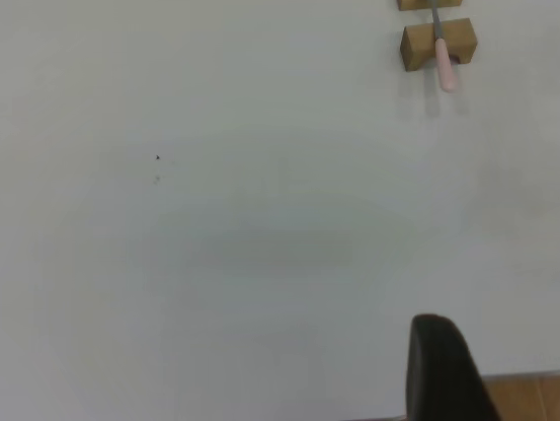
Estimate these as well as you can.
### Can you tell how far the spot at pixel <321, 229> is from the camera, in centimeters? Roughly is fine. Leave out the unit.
51

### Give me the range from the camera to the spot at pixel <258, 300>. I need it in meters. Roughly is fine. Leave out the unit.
0.48

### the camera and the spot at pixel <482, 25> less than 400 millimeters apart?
no

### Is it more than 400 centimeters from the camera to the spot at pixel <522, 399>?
no

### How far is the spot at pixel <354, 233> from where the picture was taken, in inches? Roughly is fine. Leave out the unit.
20

